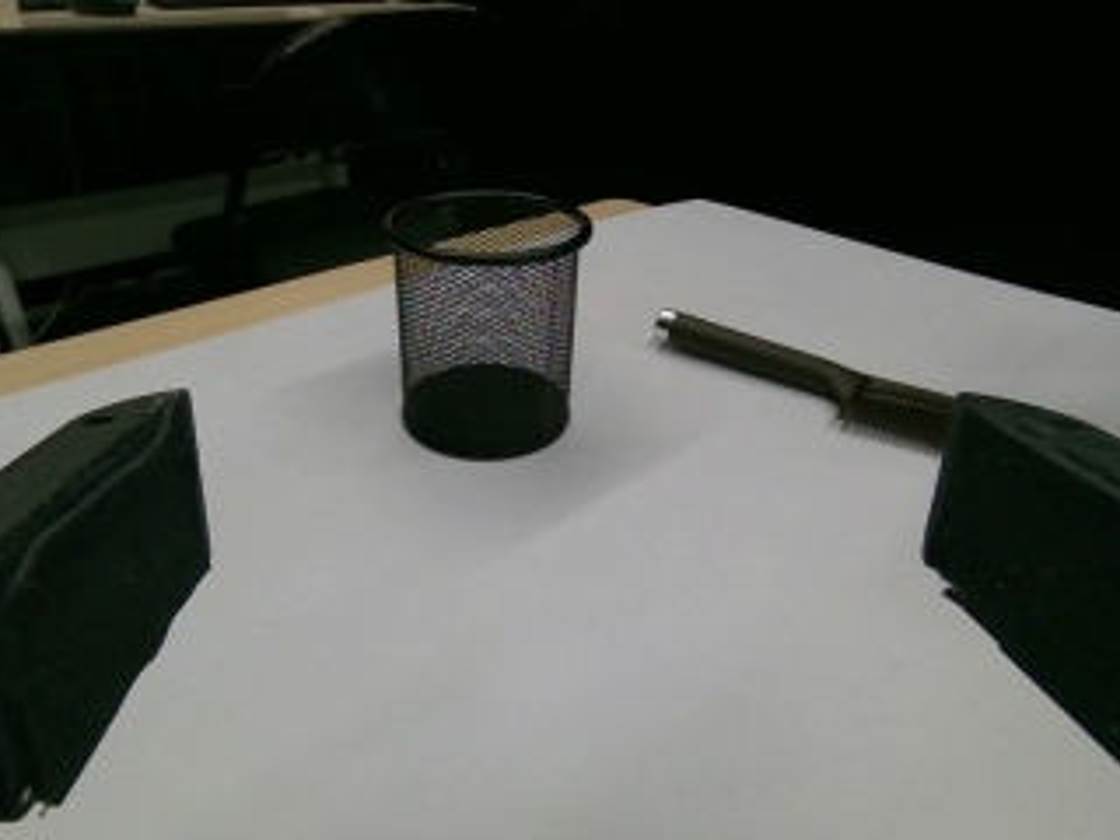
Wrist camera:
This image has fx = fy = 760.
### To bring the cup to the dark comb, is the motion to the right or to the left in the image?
Right

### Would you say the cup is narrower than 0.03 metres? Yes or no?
No

